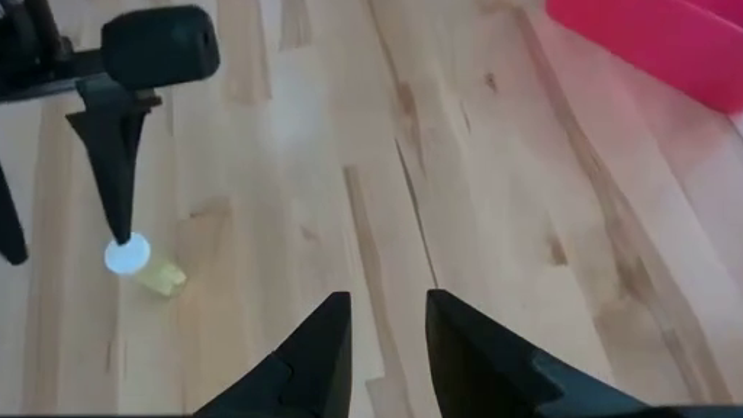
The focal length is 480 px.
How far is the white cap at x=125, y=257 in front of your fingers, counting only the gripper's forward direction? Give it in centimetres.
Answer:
16.4
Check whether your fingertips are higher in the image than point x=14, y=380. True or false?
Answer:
True.
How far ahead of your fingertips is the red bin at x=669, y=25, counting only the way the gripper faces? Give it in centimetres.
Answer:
24.2
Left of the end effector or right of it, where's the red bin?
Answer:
right
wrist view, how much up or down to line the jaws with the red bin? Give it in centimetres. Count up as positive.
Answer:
7.7
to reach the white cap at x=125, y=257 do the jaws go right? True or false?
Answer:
False.
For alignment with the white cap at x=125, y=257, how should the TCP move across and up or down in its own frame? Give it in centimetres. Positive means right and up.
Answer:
-14.7, -5.5
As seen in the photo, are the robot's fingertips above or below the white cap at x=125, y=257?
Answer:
Below.
